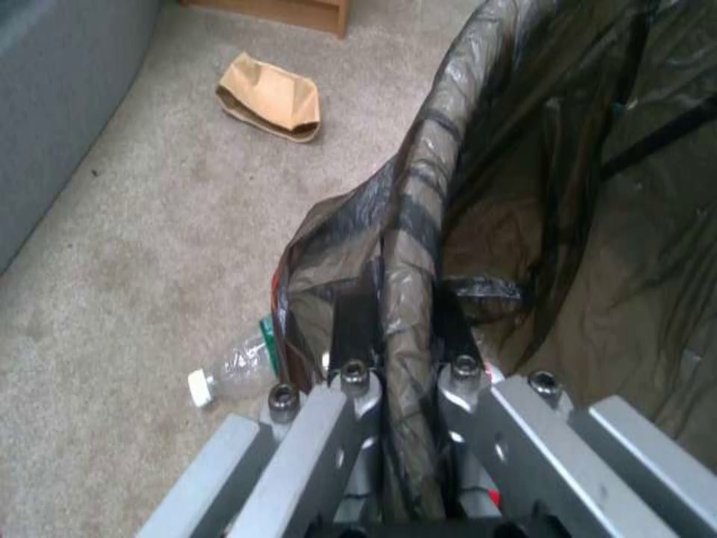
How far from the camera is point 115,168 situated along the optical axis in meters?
0.611

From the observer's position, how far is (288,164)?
0.669m

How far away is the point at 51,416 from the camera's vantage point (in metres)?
0.433

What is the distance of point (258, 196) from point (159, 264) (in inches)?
6.80

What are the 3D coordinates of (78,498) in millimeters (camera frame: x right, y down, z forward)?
(-310, 186, 402)

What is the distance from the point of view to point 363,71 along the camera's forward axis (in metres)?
0.834

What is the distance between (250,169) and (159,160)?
0.154 m

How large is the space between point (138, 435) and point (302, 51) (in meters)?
0.679

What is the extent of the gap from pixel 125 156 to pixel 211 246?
217mm

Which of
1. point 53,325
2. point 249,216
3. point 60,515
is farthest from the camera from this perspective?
point 249,216

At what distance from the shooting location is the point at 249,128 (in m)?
0.699

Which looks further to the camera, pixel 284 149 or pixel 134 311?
pixel 284 149

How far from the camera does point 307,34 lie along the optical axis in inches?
34.60

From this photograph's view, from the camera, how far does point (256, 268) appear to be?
563 millimetres

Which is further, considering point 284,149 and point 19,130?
point 284,149

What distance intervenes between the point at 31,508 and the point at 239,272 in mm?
302

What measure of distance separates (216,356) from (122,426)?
120 mm

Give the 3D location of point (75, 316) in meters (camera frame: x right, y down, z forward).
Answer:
(-0.381, 0.044, 0.488)

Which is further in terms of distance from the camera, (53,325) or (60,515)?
(53,325)

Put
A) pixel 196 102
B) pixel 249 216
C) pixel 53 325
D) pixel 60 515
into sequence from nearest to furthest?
pixel 60 515, pixel 53 325, pixel 249 216, pixel 196 102

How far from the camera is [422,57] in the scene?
88.7 centimetres

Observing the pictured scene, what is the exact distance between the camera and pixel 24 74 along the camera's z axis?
18.77 inches

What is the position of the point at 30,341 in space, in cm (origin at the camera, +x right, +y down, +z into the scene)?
(-42.0, 6.6, 46.4)
